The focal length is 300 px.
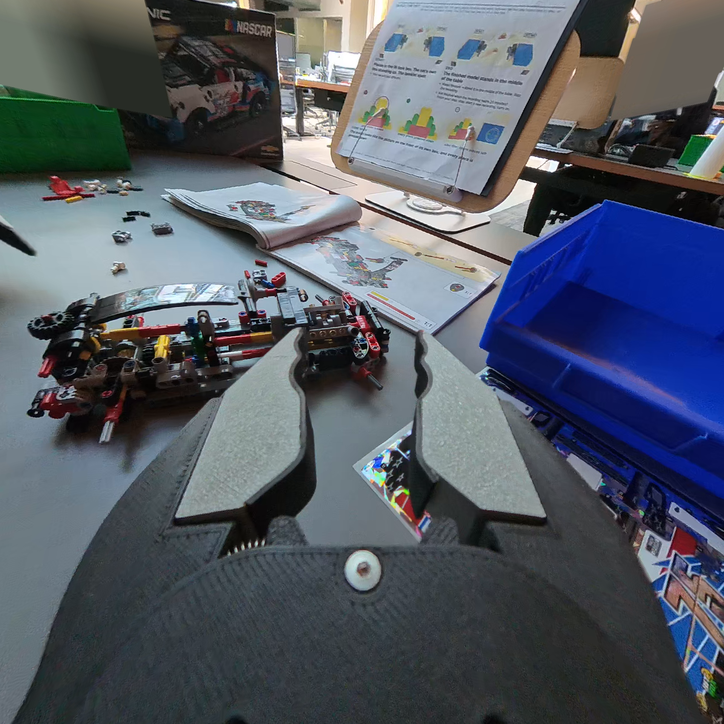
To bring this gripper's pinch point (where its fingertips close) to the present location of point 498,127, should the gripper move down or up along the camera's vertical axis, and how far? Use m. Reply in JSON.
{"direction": "up", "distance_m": 0.316}

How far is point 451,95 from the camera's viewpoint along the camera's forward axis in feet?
1.490

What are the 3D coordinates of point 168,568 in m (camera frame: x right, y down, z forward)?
(-0.034, 0.036, 0.053)

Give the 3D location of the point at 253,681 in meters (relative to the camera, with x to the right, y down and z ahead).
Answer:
(-0.014, 0.041, 0.039)

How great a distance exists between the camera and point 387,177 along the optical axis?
1.626ft

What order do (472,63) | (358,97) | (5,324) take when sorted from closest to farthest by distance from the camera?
(5,324)
(472,63)
(358,97)

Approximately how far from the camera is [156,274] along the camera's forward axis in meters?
0.335

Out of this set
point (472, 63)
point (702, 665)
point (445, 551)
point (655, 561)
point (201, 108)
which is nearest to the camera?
point (445, 551)

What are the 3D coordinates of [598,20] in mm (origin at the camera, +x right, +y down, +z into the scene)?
(798, -1154, 1026)

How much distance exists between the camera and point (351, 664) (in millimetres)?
41

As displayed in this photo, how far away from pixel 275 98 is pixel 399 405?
0.868m

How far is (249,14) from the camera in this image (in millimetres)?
633

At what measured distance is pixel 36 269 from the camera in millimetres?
319

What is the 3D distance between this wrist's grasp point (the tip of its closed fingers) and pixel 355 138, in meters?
0.535

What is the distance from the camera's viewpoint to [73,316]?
0.195 metres

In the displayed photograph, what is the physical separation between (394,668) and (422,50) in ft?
2.239

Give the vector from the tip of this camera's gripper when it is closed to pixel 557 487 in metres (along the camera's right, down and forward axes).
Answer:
(0.044, 0.042, -0.085)

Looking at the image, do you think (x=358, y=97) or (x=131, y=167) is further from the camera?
(x=131, y=167)

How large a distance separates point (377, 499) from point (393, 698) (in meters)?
0.146

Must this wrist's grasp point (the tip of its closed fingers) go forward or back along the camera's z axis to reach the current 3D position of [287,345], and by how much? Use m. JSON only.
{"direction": "back", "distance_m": 0.034}

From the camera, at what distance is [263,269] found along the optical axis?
14.54 inches

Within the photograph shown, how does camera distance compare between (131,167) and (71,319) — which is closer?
(71,319)

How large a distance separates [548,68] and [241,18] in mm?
644

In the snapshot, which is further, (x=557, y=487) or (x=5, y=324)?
(x=5, y=324)

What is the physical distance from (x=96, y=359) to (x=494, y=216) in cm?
342.6

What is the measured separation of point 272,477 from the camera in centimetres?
6.8

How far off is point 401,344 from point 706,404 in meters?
0.272
